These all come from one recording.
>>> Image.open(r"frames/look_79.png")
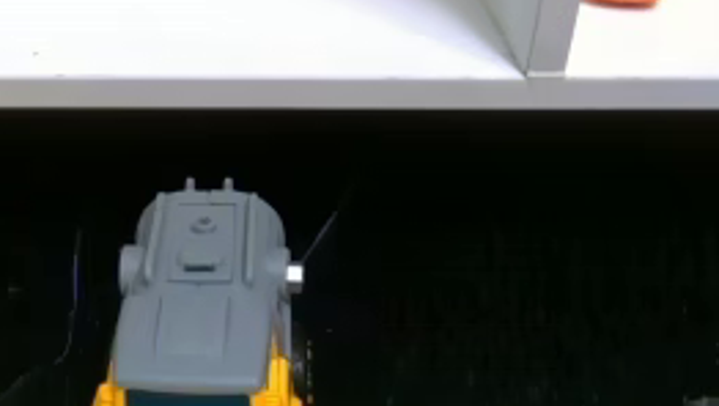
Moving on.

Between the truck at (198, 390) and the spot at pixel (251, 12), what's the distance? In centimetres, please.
The truck at (198, 390) and the spot at pixel (251, 12) sit about 16.4 cm from each other.
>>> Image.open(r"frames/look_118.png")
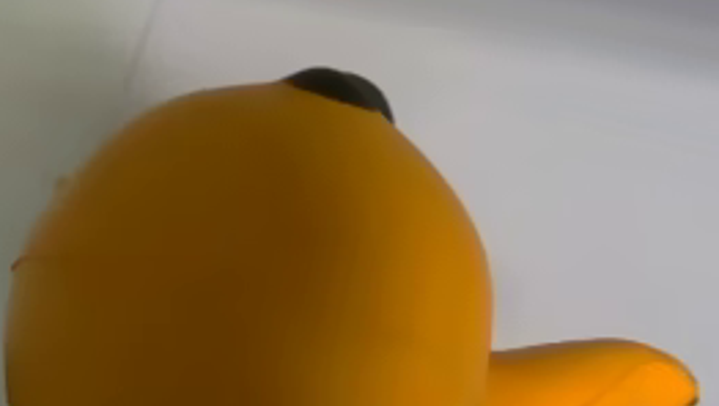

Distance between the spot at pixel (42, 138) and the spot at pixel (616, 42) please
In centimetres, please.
The 3D distance between the spot at pixel (42, 138) and the spot at pixel (616, 42) comes to 15.9 cm.
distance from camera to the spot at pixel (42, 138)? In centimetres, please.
The z-distance from the camera to the spot at pixel (42, 138) is 23.5 cm.
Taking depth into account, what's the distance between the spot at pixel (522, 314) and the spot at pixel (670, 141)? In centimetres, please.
From the spot at pixel (522, 314) to the spot at pixel (670, 141) it is 6.3 cm.
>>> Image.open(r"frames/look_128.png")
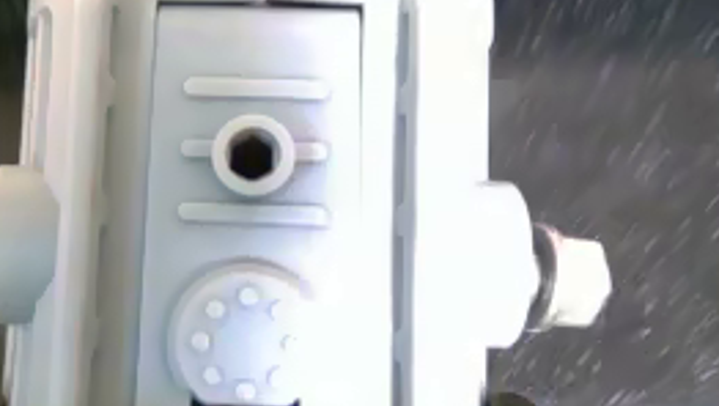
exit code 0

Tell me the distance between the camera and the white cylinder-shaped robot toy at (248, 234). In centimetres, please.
The z-distance from the camera to the white cylinder-shaped robot toy at (248, 234) is 7.8 cm.
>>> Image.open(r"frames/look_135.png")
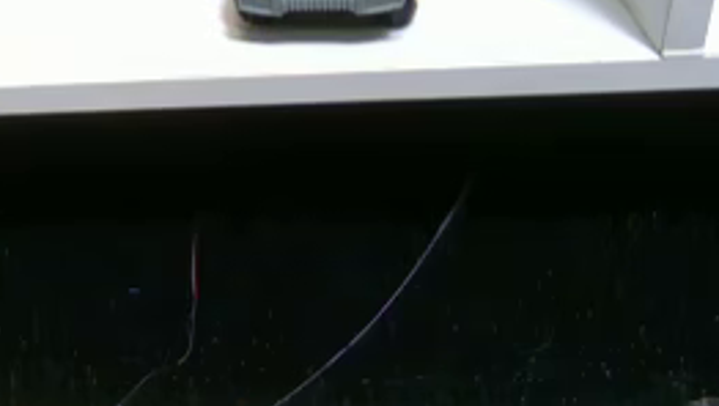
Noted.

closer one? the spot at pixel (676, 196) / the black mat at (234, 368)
Of the black mat at (234, 368) and the spot at pixel (676, 196), the one nearer the lens is the black mat at (234, 368).
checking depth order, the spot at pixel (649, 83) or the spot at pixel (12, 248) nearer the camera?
Of the spot at pixel (649, 83) and the spot at pixel (12, 248), the one in front from the camera's view is the spot at pixel (649, 83).
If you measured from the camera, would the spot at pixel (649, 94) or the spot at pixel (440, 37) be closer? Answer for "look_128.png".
Of the spot at pixel (649, 94) and the spot at pixel (440, 37), the one in front from the camera's view is the spot at pixel (440, 37).
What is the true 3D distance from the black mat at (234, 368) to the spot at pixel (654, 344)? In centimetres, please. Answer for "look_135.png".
A string stretched from the black mat at (234, 368) to the spot at pixel (654, 344) would measure 14.5 cm.
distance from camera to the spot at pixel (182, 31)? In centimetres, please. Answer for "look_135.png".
The depth of the spot at pixel (182, 31) is 32.2 cm.
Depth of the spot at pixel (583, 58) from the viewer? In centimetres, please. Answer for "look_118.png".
The spot at pixel (583, 58) has a depth from the camera of 25.6 cm.
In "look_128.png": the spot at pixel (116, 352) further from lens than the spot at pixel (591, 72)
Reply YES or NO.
NO.
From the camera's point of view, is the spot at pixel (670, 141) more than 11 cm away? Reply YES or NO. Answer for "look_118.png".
YES.
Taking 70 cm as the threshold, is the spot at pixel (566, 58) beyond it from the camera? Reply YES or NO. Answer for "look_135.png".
NO.
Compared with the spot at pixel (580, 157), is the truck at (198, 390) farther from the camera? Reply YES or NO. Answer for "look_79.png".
NO.
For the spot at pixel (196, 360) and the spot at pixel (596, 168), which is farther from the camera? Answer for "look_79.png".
From the camera's viewpoint, the farther of the spot at pixel (196, 360) and the spot at pixel (596, 168) is the spot at pixel (596, 168).
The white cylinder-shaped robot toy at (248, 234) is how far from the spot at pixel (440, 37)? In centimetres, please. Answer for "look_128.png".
The distance separating the spot at pixel (440, 37) and the white cylinder-shaped robot toy at (248, 234) is roughly 2.6 cm.
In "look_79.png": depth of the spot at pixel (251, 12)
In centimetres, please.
The spot at pixel (251, 12) appears at a camera distance of 33.4 cm.
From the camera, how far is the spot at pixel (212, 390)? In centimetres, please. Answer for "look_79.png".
The distance from the camera to the spot at pixel (212, 390) is 22.2 cm.
